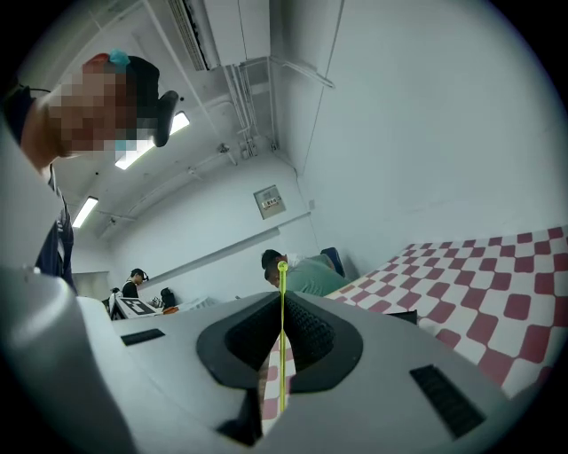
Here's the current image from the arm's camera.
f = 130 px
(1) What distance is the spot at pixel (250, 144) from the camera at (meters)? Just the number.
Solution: 2.35
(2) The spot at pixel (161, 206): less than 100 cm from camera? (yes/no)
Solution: no
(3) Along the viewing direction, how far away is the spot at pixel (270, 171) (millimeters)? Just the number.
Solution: 2651
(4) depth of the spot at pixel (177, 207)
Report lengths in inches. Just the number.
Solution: 99
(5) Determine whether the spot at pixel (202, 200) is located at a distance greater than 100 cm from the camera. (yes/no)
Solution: yes
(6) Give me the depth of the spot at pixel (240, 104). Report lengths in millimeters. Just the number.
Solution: 1532
